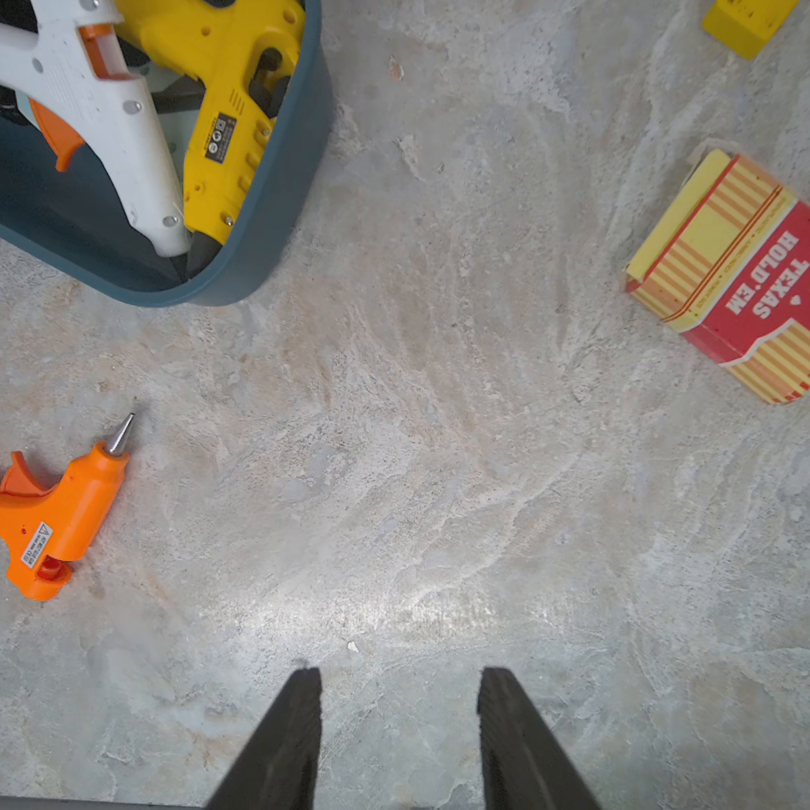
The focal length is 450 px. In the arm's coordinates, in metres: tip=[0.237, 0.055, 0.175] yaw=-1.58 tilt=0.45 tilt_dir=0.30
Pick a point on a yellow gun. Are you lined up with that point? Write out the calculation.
Yellow gun: pixel (232, 46)
Where the gripper would land: (445, 513)
Offset right in the picture ≈ -0.093 m
Offset up in the picture ≈ 0.204 m
Picture right, in the arm's axes = (cos(yaw), sin(yaw)) = (cos(-1.58), sin(-1.58)) = (-0.009, -1.000)
Picture up, in the arm's axes = (-sin(yaw), cos(yaw)) = (1.000, -0.009)
Move = offset right * picture right + offset up * picture up = -0.093 * (-0.009, -1.000) + 0.204 * (1.000, -0.009) = (0.205, 0.091) m
Target = tip + move = (0.237, 0.055) + (0.205, 0.091) = (0.442, 0.146) m
Length of the move = sqrt(0.205^2 + 0.091^2) = 0.224 m
Lined up (within 0.02 m)? 0.224 >= 0.02, so no
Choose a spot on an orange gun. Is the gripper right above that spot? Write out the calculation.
Orange gun: pixel (48, 524)
Where the gripper would land: (445, 513)
Offset right in the picture ≈ -0.236 m
Offset up in the picture ≈ -0.012 m
Picture right, in the arm's axes = (cos(yaw), sin(yaw)) = (cos(-1.58), sin(-1.58)) = (-0.009, -1.000)
Picture up, in the arm's axes = (-sin(yaw), cos(yaw)) = (1.000, -0.009)
Move = offset right * picture right + offset up * picture up = -0.236 * (-0.009, -1.000) + (-0.012) * (1.000, -0.009) = (-0.010, 0.236) m
Target = tip + move = (0.237, 0.055) + (-0.010, 0.236) = (0.227, 0.291) m
Length of the move = sqrt((-0.010)^2 + 0.236^2) = 0.236 m
Lined up (within 0.02 m)? 0.236 >= 0.02, so no
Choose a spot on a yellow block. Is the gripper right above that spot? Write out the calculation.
Yellow block: pixel (740, 23)
Where the gripper would land: (445, 513)
Offset right in the picture ≈ 0.135 m
Offset up in the picture ≈ 0.222 m
Picture right, in the arm's axes = (cos(yaw), sin(yaw)) = (cos(-1.58), sin(-1.58)) = (-0.009, -1.000)
Picture up, in the arm's axes = (-sin(yaw), cos(yaw)) = (1.000, -0.009)
Move = offset right * picture right + offset up * picture up = 0.135 * (-0.009, -1.000) + 0.222 * (1.000, -0.009) = (0.221, -0.137) m
Target = tip + move = (0.237, 0.055) + (0.221, -0.137) = (0.458, -0.082) m
Length of the move = sqrt(0.221^2 + (-0.137)^2) = 0.260 m
Lined up (within 0.02 m)? 0.260 >= 0.02, so no
